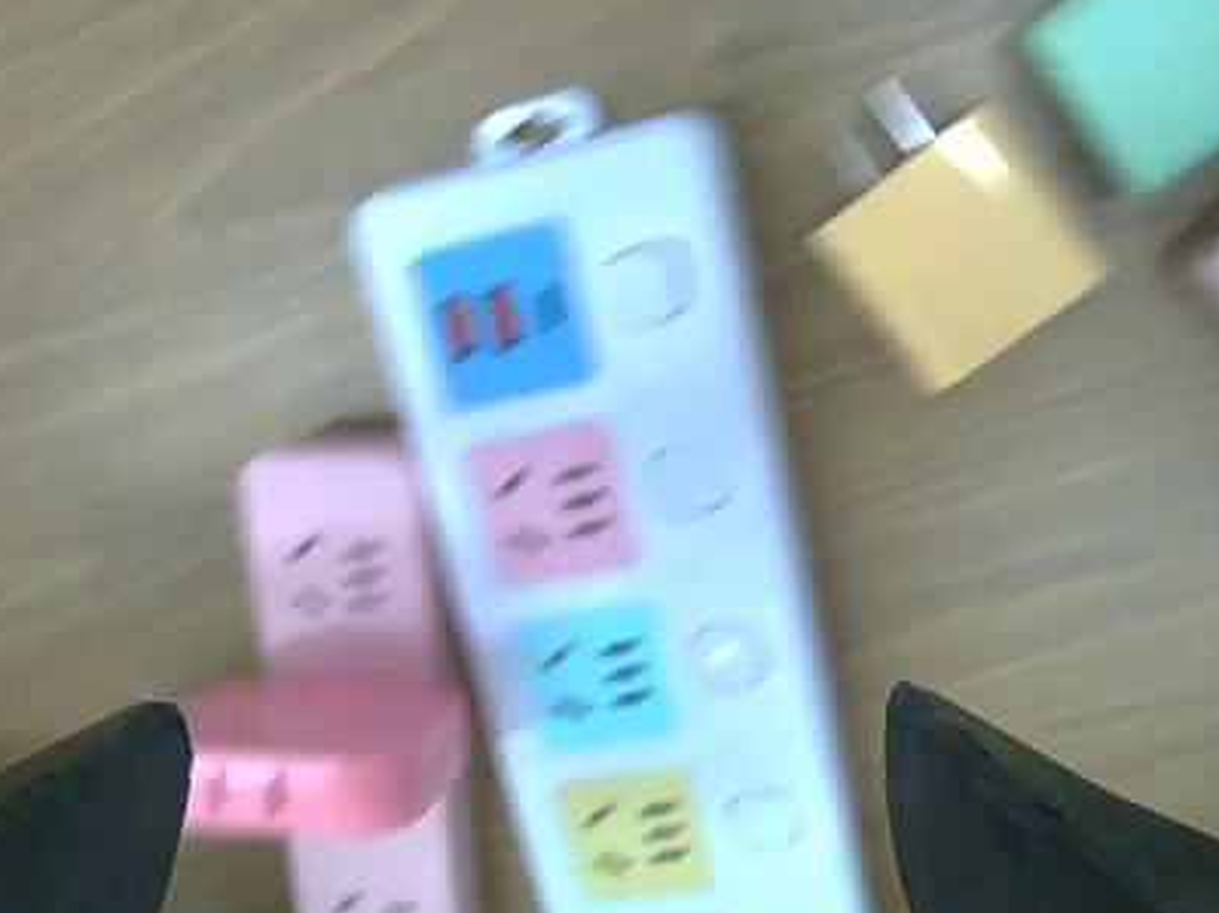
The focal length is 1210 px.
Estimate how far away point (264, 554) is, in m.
0.285
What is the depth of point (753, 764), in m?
0.276
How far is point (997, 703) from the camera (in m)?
0.292
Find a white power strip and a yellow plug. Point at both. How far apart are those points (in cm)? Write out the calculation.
White power strip: at (557, 285), depth: about 24.9 cm
Yellow plug: at (957, 245), depth: about 23.6 cm
Gap in the image plane: about 7.9 cm
Depth gap = 24.9 - 23.6 = 1.3 cm
Straight-line distance = sqrt(gap in the image plane^2 + depth gap^2) = sqrt(7.9^2 + 1.3^2) = 8.0 cm
